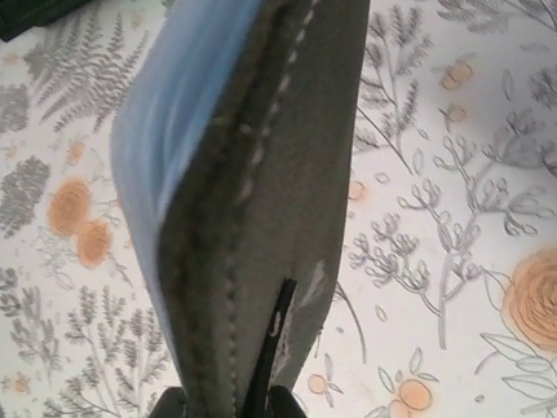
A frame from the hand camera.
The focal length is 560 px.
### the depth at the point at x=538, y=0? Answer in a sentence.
It's roughly 9.9 inches from the lens.

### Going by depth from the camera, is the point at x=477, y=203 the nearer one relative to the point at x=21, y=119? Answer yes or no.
Yes

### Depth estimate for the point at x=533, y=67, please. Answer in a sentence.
The depth is 9.6 inches.

